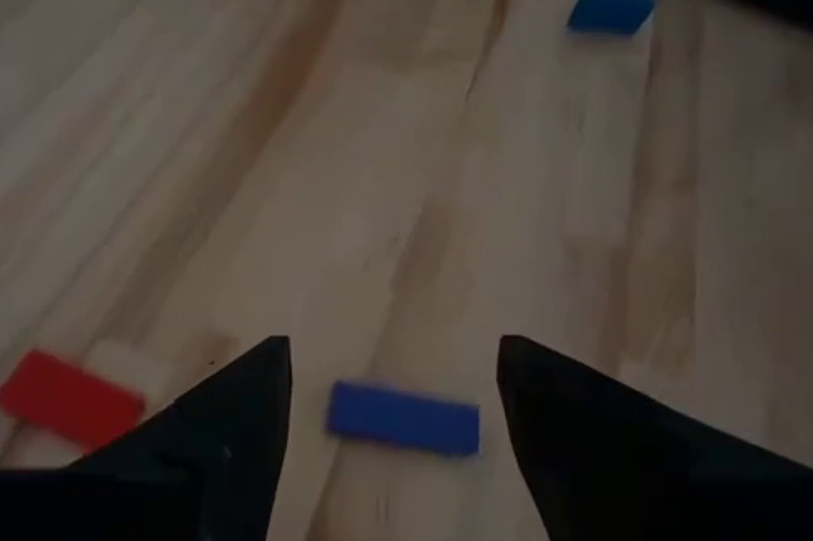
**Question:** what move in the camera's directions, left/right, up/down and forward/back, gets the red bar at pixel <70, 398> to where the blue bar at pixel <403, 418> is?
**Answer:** 154 millimeters right, then 14 millimeters down, then 21 millimeters forward

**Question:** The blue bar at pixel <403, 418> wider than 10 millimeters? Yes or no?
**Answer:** Yes

